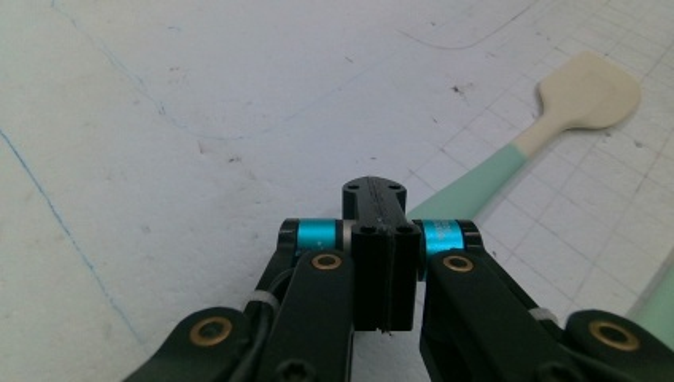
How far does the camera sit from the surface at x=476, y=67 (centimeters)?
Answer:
18.5cm or so.
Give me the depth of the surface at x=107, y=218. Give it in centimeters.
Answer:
Approximately 12.2cm.
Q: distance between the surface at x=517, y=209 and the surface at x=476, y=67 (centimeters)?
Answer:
Approximately 8.8cm.
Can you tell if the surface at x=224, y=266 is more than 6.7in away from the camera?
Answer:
no
